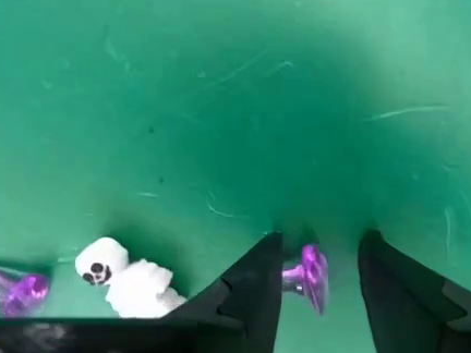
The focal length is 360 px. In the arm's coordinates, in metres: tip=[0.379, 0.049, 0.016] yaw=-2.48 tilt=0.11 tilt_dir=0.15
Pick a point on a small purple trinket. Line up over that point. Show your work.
Small purple trinket: at (16, 289)
Where the gripper would land: (323, 248)
Error right in the image ≈ -0.096 m
Error up in the image ≈ -0.014 m
Image right, in the arm's axes = (cos(yaw), sin(yaw)) = (cos(-2.48), sin(-2.48)) = (-0.789, -0.614)
Image up, in the arm's axes = (-sin(yaw), cos(yaw)) = (0.614, -0.789)
Move = error right * image right + error up * image up = -0.096 * (-0.789, -0.614) + (-0.014) * (0.614, -0.789) = (0.067, 0.070) m
Target = tip + move = (0.379, 0.049) + (0.067, 0.070) = (0.446, 0.119) m
Length of the move = sqrt(0.067^2 + 0.070^2) = 0.097 m
Already lined up (within 0.02 m)? 0.097 >= 0.02, so no
